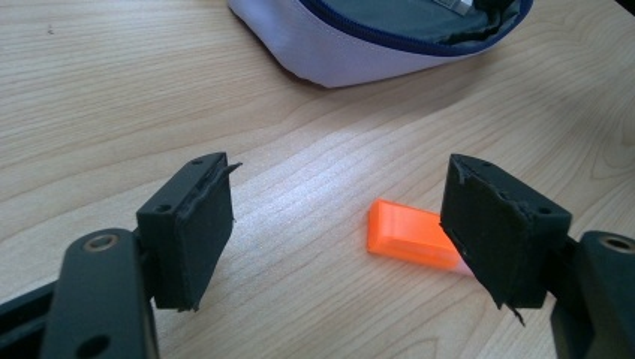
**Question:** Please estimate how far pixel (415, 277) lies from pixel (575, 296).
A: 36.5 cm
B: 8.4 cm
C: 17.5 cm
**Answer:** B

**Question:** Please estimate how far pixel (246, 295) lies from pixel (529, 299).
A: 4.5 cm
B: 3.2 cm
C: 6.3 cm
D: 8.9 cm
**Answer:** D

**Question:** Please estimate how far pixel (312, 108) lies from pixel (120, 304).
A: 6.6 cm
B: 3.2 cm
C: 1.5 cm
D: 13.9 cm
**Answer:** D

**Question:** Camera distance of pixel (575, 296)?
A: 6.3 cm
B: 4.2 cm
**Answer:** A

**Question:** Identify whichever of pixel (415, 277) and pixel (120, 304) lies farther from the camera.
A: pixel (120, 304)
B: pixel (415, 277)
**Answer:** B

**Question:** Pixel (246, 295) farther than pixel (529, 299) by?
A: 1.1 cm
B: 2.3 cm
C: 4.6 cm
**Answer:** C

**Question:** What's the distance to pixel (234, 133) from the camera position?
A: 15.3 cm
B: 9.3 cm
C: 41.5 cm
D: 25.2 cm
**Answer:** A

**Question:** At what distance from the camera does pixel (312, 108) appear?
A: 5.8 cm
B: 17.6 cm
C: 30.5 cm
D: 10.1 cm
**Answer:** B

